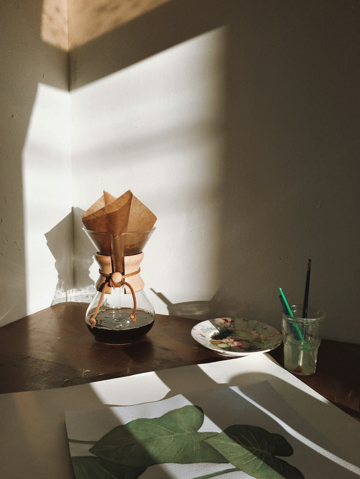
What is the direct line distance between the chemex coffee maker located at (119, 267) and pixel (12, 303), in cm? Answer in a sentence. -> The estimated distance from pixel (12, 303) to the chemex coffee maker located at (119, 267) is 27.8 cm.
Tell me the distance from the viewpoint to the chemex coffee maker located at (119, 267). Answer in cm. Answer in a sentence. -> The depth of the chemex coffee maker located at (119, 267) is 98.2 cm.
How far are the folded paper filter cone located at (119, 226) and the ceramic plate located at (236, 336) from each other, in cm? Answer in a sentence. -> Between the folded paper filter cone located at (119, 226) and the ceramic plate located at (236, 336), the distance is 31.0 cm.
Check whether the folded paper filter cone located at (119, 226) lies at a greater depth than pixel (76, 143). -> No.
